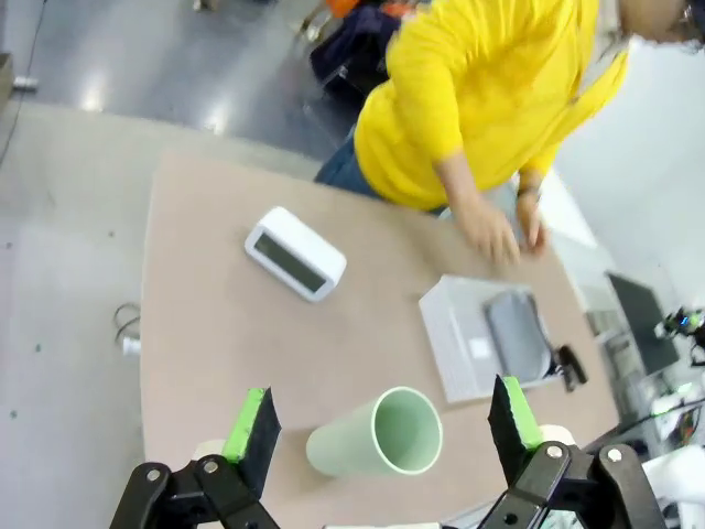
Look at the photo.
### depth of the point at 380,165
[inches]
33.5 inches

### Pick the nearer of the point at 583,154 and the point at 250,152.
the point at 250,152

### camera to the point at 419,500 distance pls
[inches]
19.8 inches

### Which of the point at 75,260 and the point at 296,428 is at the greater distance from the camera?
the point at 75,260

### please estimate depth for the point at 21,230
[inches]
40.4 inches

